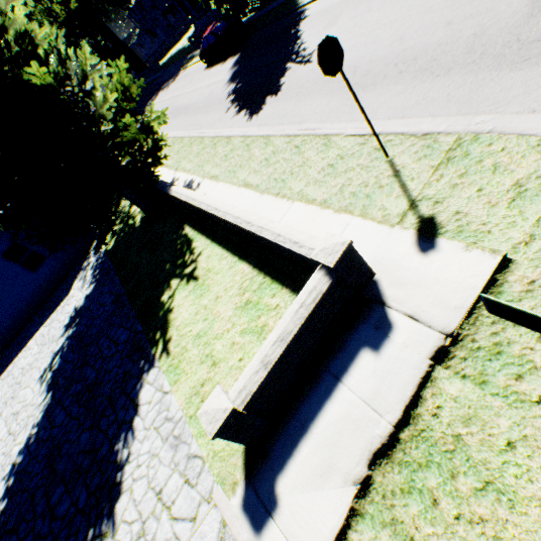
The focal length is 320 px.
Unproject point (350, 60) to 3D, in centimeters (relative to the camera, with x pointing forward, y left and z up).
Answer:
(912, -238, 623)

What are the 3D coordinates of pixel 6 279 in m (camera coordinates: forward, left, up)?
(14.99, 11.85, -0.32)

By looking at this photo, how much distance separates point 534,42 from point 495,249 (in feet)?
14.0

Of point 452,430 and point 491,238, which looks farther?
point 491,238

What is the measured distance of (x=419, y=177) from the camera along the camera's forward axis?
16.7 ft

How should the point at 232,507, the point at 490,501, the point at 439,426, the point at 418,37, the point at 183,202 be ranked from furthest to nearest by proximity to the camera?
the point at 183,202, the point at 418,37, the point at 232,507, the point at 439,426, the point at 490,501

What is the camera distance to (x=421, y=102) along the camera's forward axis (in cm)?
618

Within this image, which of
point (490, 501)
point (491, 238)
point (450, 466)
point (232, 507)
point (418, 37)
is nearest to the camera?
point (490, 501)

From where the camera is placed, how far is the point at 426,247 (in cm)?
437

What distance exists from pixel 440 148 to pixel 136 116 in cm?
1114

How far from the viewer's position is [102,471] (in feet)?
21.1

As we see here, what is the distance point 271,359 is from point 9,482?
345 inches

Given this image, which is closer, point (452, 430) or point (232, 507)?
point (452, 430)

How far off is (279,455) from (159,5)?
75007mm

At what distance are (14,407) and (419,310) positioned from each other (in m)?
12.9

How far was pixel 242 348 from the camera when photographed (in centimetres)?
577

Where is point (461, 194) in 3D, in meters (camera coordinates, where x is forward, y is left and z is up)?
(4.44, -2.72, 1.09)

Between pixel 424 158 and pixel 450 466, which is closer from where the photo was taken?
pixel 450 466

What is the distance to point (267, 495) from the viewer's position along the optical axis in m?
4.07

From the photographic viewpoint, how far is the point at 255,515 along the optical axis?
404cm

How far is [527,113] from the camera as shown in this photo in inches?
178

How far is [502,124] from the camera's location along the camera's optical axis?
4718 millimetres

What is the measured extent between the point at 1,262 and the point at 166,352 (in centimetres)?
1239
